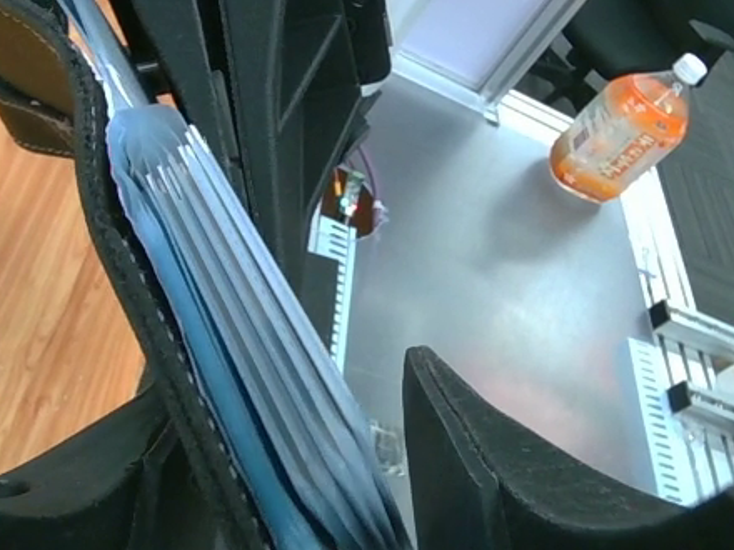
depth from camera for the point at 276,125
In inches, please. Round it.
6 in
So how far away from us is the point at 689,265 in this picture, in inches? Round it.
105 in
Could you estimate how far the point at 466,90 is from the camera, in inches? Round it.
37 in
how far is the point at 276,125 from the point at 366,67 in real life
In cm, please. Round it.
6 cm
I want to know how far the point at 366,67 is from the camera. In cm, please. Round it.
20 cm
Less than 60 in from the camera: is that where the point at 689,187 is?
No
